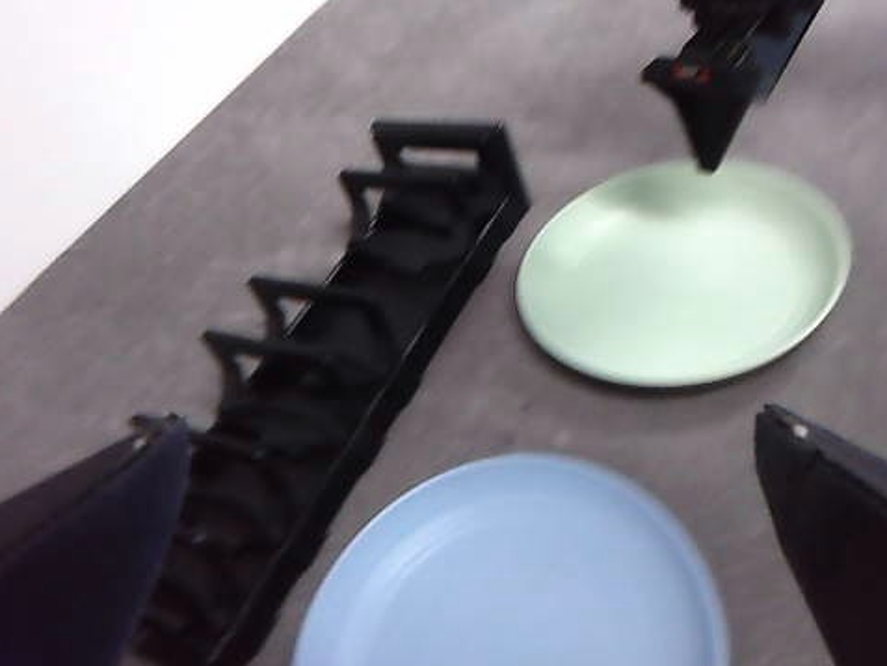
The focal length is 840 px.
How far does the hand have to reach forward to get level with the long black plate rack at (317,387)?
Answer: 36.0 centimetres forward.
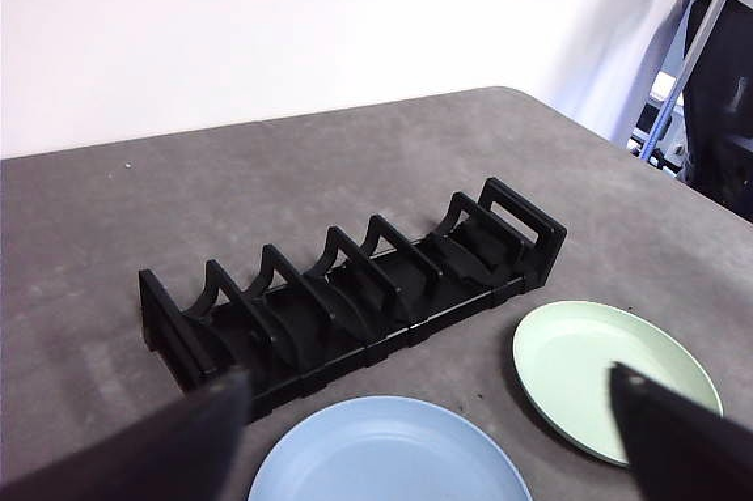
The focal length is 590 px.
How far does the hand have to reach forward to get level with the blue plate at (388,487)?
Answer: 23.7 centimetres forward.
